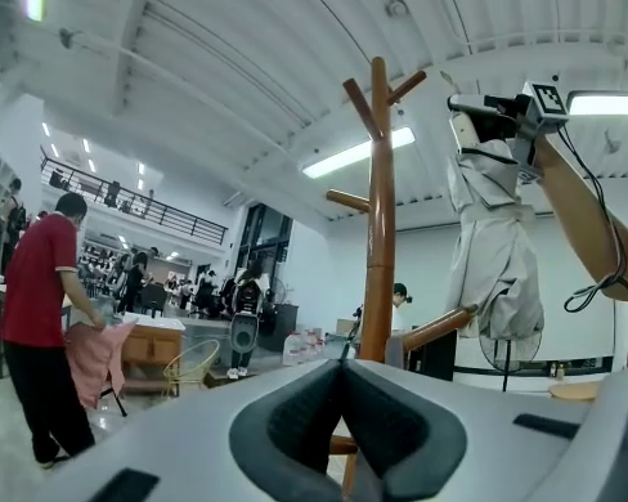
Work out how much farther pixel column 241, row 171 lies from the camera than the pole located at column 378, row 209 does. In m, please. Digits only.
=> 2.67
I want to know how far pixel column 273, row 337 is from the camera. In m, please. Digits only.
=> 3.63
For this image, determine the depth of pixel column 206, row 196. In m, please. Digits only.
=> 7.72
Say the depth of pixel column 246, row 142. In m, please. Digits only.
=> 2.42
